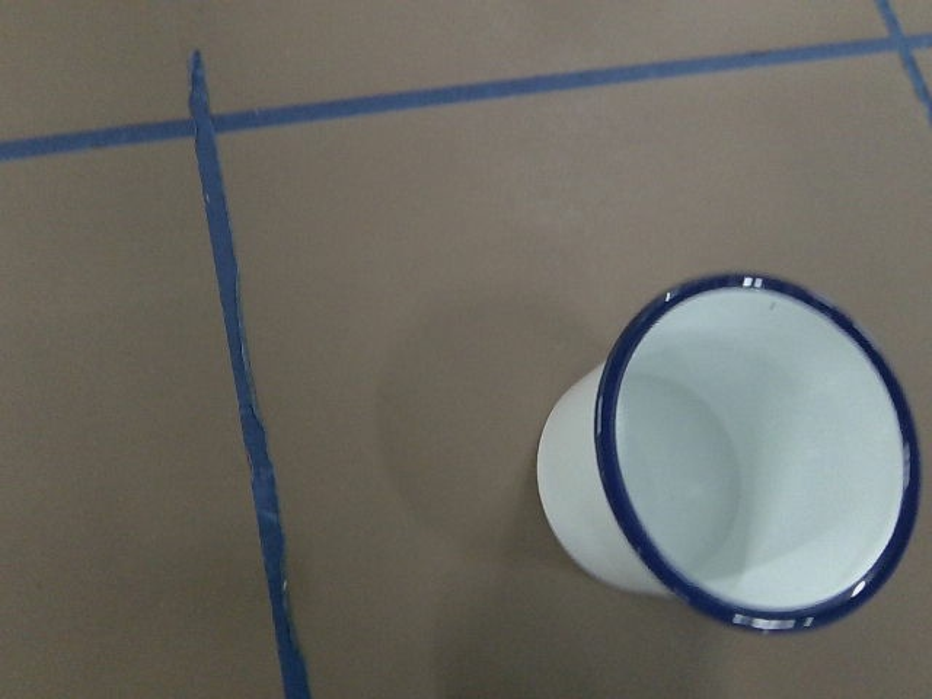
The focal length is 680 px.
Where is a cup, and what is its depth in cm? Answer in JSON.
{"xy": [730, 466], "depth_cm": 29.1}
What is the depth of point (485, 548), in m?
0.29
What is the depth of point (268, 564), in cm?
27.3
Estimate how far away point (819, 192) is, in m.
0.37
